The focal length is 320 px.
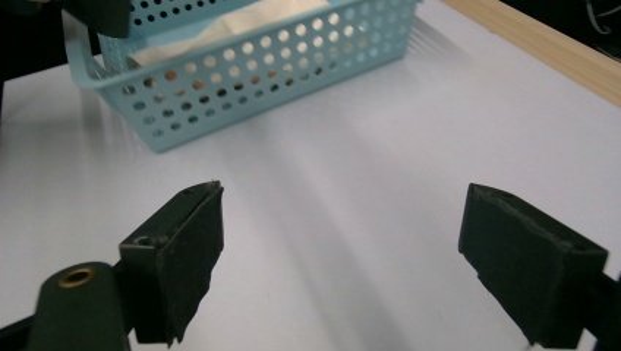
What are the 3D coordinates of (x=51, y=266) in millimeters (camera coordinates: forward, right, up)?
(223, -182, -65)

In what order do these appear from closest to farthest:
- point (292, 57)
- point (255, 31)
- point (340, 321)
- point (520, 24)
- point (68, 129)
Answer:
point (340, 321) → point (255, 31) → point (292, 57) → point (68, 129) → point (520, 24)

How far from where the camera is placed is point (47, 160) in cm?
28.3

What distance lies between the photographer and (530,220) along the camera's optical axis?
71 mm

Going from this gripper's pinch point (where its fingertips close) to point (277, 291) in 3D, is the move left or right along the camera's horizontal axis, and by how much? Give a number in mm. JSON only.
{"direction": "left", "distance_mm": 29}

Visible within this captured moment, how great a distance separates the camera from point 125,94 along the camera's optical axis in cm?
21.9

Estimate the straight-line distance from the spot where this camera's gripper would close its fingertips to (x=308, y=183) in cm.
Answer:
13.7

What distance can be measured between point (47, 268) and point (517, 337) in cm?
30.5

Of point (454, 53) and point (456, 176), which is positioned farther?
point (454, 53)

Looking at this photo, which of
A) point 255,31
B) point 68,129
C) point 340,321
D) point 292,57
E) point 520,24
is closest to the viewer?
point 340,321

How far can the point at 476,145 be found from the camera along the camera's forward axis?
26.0cm

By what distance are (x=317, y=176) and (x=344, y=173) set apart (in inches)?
0.87

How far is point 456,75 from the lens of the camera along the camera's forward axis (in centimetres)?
31.3

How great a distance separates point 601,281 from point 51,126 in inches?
15.78

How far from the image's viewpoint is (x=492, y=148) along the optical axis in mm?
257

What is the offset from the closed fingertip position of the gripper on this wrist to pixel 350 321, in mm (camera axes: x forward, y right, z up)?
(76, 15, -80)

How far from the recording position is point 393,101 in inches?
11.70

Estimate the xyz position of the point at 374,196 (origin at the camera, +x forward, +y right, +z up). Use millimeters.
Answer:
(238, 48, -16)

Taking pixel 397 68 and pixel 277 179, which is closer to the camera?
pixel 277 179

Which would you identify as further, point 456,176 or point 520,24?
point 520,24

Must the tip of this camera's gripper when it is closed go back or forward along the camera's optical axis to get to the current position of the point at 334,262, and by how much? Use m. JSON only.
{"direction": "forward", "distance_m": 0.098}

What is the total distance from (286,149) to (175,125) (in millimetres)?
95

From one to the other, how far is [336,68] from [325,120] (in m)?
0.053

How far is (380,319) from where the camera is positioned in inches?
7.36

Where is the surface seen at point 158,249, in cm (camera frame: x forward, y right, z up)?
(6.1, -2.9, -1.4)

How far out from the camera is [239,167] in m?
0.263
